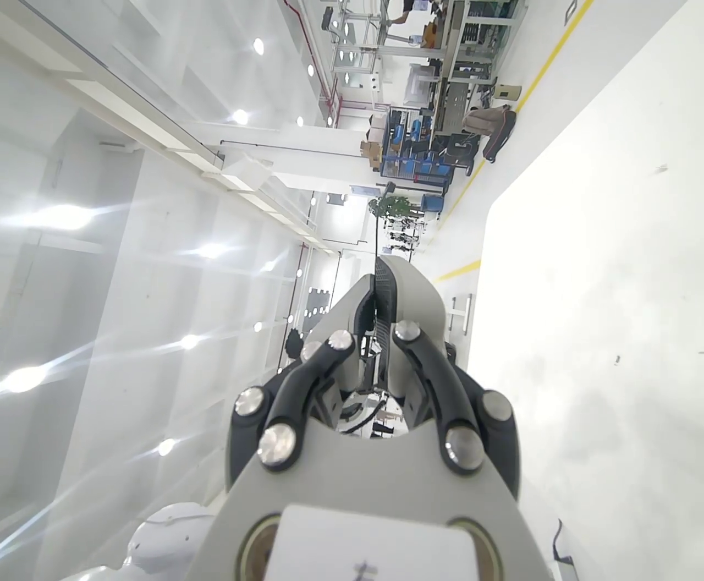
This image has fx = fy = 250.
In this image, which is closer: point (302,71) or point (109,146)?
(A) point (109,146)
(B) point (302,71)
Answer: A
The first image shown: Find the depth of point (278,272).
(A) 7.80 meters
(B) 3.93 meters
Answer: A
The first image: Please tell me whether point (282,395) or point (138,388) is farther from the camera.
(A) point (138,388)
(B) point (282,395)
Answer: A
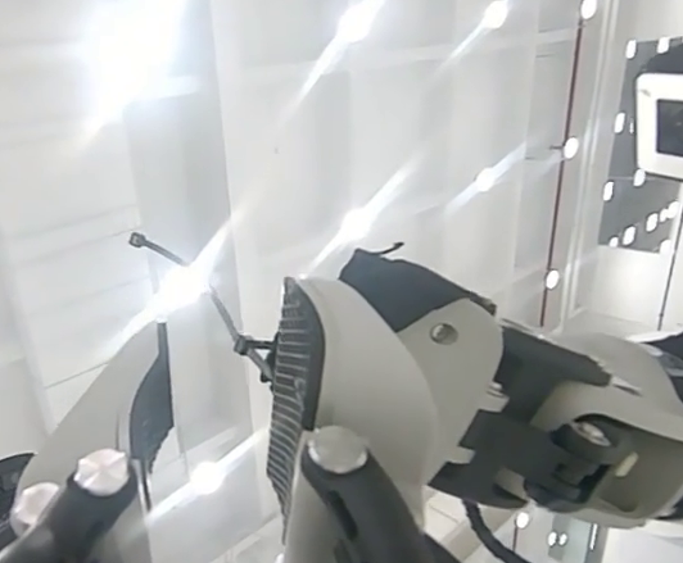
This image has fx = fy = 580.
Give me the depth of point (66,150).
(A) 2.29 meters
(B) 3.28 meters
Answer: A
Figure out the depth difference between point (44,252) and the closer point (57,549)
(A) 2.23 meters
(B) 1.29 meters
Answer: A
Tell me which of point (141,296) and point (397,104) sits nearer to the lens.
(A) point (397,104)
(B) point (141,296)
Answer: B
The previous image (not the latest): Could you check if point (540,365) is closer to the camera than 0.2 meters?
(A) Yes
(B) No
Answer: B
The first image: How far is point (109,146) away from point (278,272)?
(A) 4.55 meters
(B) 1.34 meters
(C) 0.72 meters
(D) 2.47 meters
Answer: A
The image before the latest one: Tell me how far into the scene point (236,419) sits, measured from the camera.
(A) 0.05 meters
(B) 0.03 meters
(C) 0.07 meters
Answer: C
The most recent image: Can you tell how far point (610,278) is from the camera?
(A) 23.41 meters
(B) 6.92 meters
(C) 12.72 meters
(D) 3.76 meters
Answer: B
